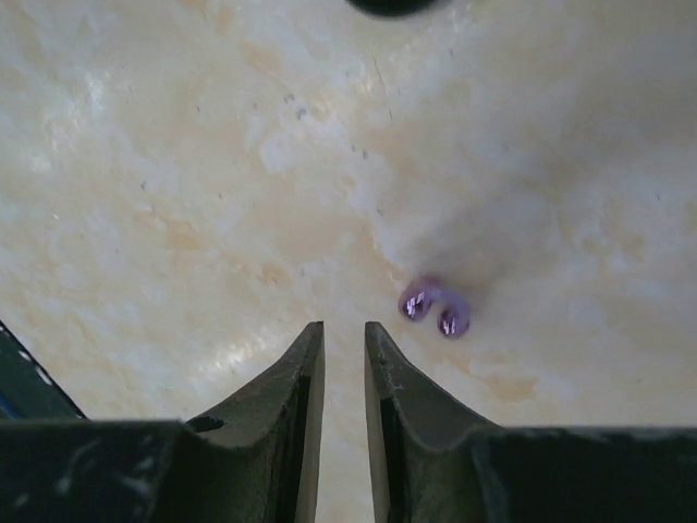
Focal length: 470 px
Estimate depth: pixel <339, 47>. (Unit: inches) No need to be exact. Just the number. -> 6
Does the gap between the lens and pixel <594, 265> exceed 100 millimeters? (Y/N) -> Y.
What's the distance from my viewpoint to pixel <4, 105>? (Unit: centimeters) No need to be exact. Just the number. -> 22
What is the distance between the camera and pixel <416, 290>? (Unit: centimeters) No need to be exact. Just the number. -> 19
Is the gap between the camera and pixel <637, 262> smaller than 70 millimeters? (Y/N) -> N.
